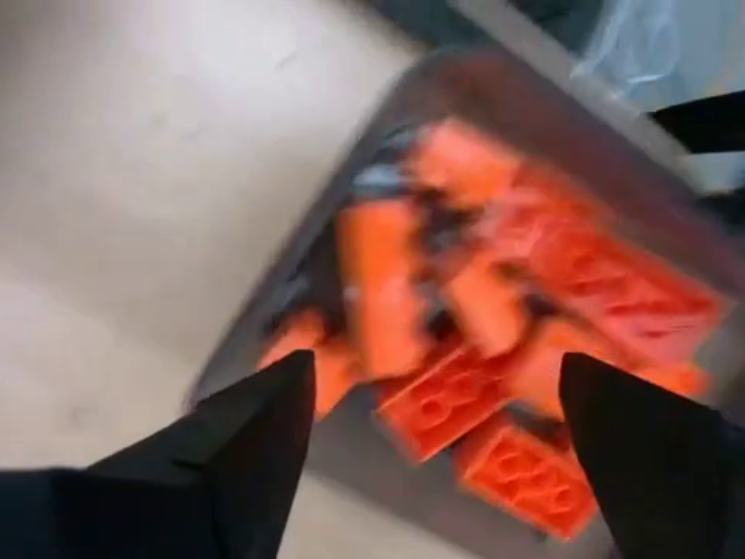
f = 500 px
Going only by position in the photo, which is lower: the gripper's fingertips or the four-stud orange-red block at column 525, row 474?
the four-stud orange-red block at column 525, row 474
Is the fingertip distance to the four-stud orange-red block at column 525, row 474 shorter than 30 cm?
yep
